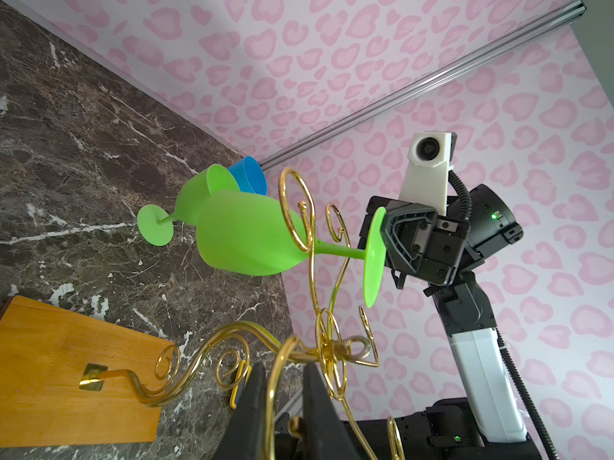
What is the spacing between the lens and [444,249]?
0.27m

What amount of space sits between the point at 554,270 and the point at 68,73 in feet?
3.57

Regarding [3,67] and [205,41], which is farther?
[205,41]

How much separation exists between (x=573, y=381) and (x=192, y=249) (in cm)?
91.7

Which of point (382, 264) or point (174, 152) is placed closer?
point (382, 264)

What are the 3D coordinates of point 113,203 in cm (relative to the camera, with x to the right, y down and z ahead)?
(-31.1, -4.0, 38.5)

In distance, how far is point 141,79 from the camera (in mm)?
525

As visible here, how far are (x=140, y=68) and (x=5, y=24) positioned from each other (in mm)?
210

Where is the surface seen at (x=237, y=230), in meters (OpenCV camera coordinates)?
(-0.064, 0.001, 0.230)

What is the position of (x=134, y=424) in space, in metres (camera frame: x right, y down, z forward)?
(-0.224, 0.237, 0.314)

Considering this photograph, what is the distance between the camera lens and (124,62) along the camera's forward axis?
0.48 metres

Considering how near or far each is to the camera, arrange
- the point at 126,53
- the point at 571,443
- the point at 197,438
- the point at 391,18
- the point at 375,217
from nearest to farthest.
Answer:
the point at 375,217 → the point at 197,438 → the point at 126,53 → the point at 391,18 → the point at 571,443

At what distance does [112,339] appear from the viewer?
0.31m

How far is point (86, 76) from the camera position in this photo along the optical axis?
401 mm

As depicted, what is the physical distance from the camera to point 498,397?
1.199 feet

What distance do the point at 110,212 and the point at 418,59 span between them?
32.41 inches

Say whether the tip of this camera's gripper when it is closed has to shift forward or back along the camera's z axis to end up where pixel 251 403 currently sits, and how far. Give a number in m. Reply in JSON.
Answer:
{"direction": "back", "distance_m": 0.024}

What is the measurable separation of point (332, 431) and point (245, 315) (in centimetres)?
59.2

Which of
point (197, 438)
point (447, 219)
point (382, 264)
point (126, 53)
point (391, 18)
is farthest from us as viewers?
point (391, 18)

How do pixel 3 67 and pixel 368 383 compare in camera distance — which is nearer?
pixel 3 67

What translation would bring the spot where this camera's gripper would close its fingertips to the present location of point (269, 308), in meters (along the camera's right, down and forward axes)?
(-0.102, 0.162, 0.636)

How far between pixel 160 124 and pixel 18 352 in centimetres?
44.9

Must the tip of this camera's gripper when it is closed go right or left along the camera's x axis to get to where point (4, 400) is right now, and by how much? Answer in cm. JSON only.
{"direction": "left", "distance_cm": 27.5}

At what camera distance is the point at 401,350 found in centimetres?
79.3

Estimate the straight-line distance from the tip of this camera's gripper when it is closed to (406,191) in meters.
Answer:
0.25

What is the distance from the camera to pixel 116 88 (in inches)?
17.78

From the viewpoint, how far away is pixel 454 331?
355 millimetres
